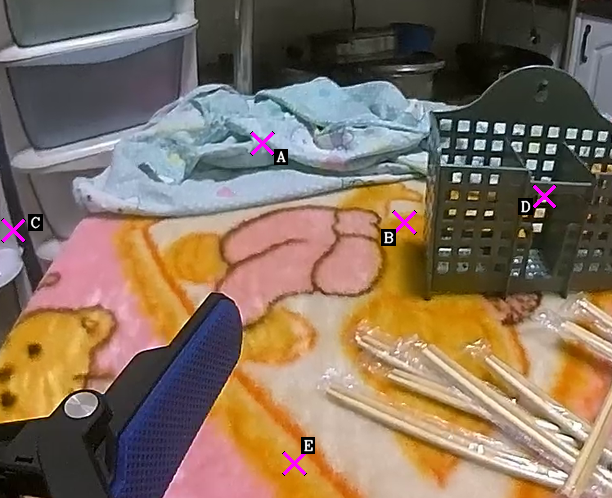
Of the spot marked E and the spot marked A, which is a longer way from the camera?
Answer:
the spot marked A
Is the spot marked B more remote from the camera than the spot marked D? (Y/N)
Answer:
Y
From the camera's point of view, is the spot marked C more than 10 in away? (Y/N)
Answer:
Y
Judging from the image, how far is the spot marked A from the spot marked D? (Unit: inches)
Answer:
12.1 in
